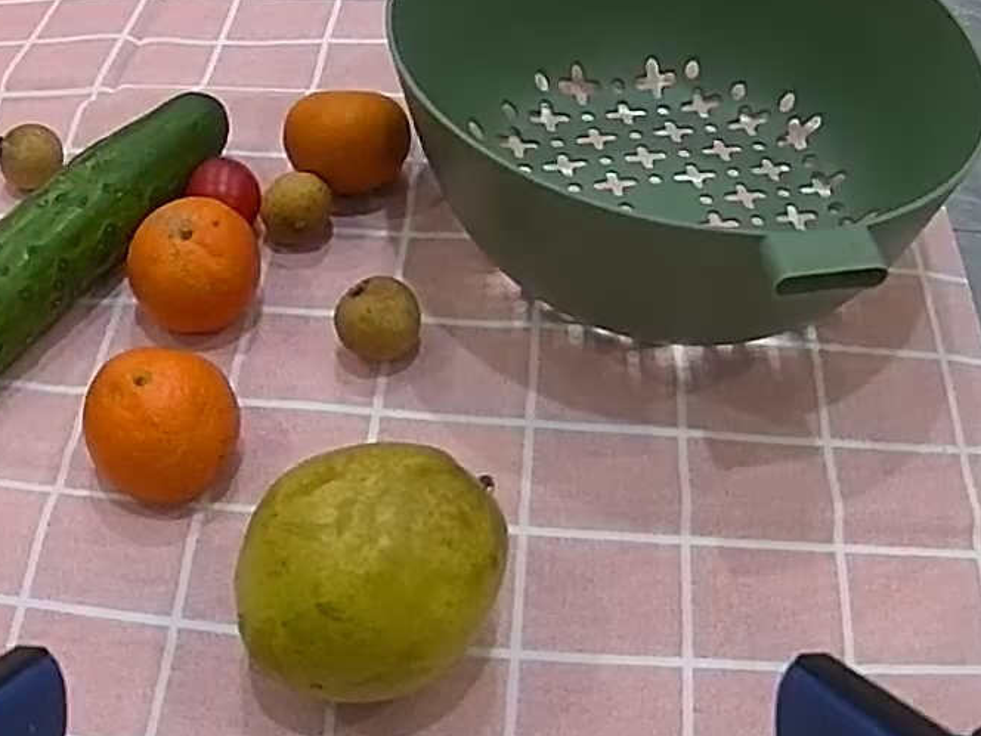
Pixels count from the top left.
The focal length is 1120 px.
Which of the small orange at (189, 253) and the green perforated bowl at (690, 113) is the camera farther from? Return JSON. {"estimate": "green perforated bowl"}
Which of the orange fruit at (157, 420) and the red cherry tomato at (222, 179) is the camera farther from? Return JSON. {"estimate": "red cherry tomato"}
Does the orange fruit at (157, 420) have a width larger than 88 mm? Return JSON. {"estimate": false}
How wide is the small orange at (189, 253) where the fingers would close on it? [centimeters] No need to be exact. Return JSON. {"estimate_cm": 4}
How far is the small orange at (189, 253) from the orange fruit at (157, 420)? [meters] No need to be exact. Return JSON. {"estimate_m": 0.06}
